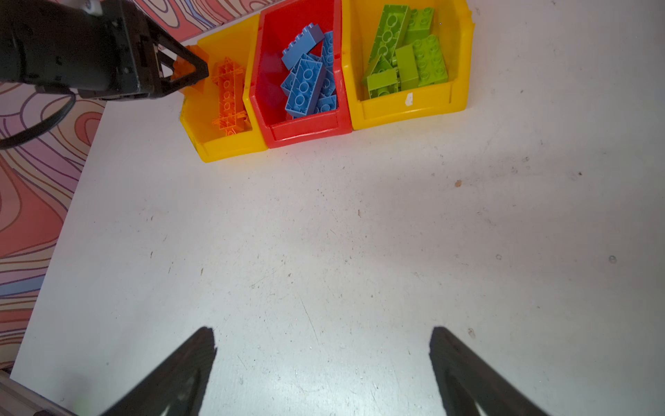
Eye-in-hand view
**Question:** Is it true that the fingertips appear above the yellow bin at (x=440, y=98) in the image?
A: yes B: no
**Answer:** B

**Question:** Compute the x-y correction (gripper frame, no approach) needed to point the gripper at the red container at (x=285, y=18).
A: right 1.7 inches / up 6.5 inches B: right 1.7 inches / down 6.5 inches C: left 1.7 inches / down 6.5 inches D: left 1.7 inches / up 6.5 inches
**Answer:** D

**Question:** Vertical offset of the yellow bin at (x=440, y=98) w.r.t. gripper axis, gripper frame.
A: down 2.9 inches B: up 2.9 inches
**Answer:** B

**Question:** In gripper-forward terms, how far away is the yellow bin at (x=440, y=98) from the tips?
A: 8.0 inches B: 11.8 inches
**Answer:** A

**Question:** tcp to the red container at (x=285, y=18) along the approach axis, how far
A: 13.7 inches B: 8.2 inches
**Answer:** A

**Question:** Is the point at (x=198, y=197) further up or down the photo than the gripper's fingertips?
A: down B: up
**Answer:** B

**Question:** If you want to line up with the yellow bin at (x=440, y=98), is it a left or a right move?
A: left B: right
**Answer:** B

